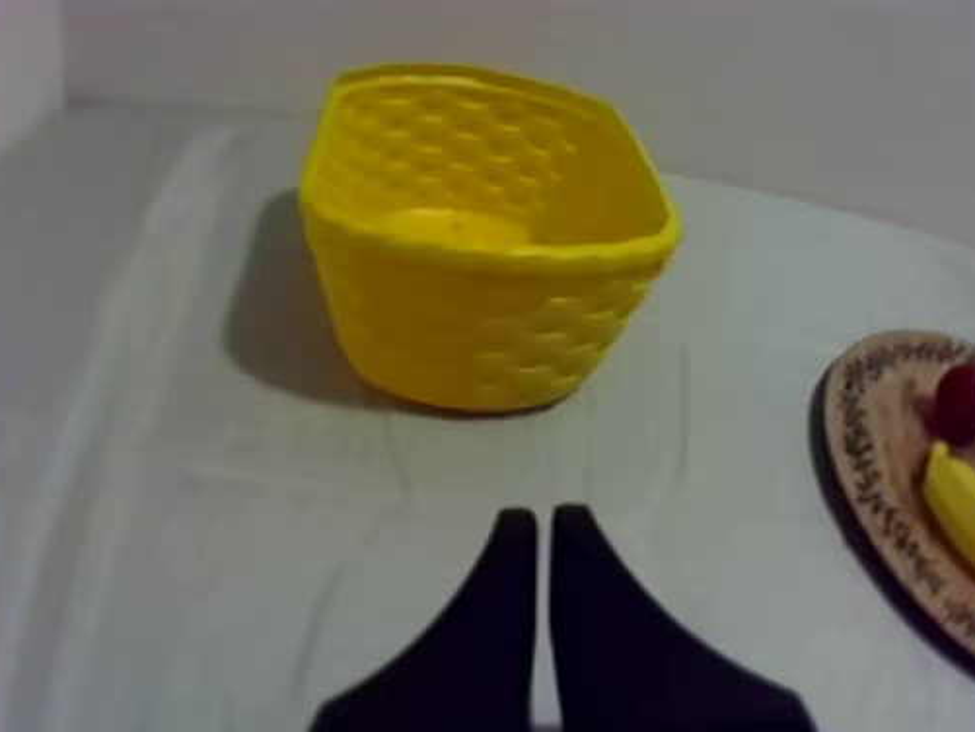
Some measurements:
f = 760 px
Q1. I'm wondering whether the yellow basket is less wide than 30 centimeters. Reply YES or NO.
A1. YES

Q2. For my depth test, please say which of the yellow basket and the small red fruit is the farther object.
A2. small red fruit

